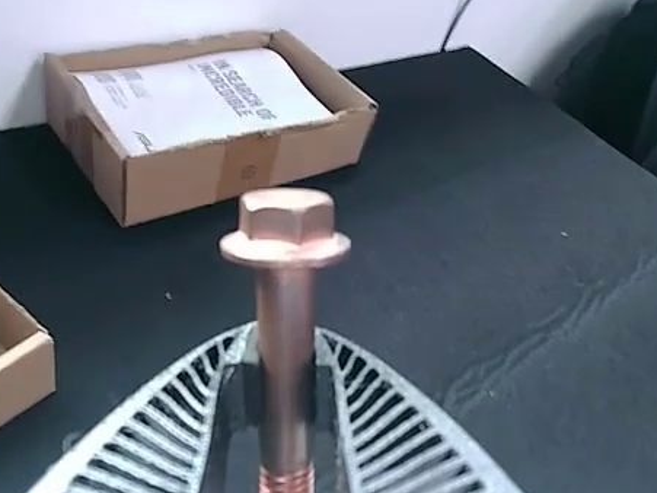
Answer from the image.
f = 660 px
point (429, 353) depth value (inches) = 16.1
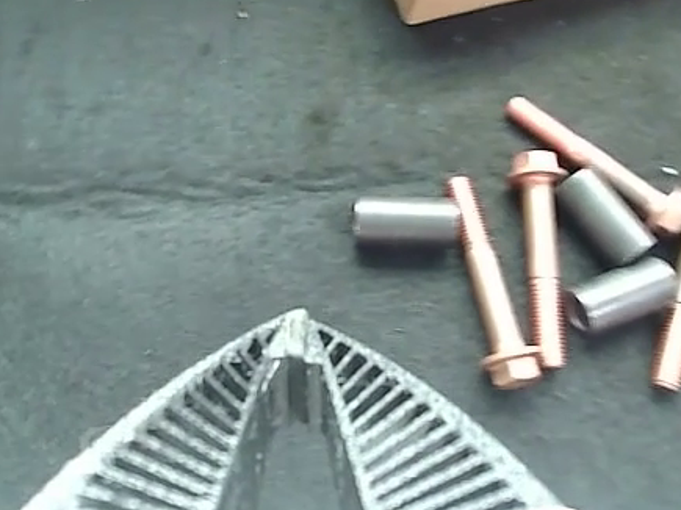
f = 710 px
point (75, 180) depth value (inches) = 9.6
